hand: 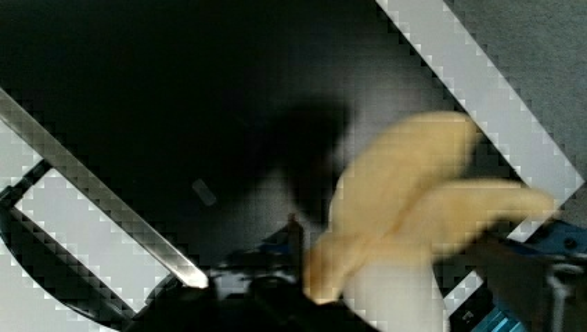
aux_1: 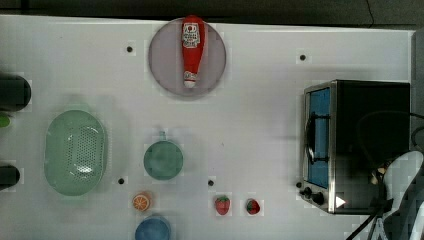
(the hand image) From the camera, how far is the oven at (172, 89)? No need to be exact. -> 268mm
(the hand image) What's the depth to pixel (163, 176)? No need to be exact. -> 270mm
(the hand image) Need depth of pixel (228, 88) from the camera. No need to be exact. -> 273mm
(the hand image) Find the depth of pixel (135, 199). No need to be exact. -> 269mm
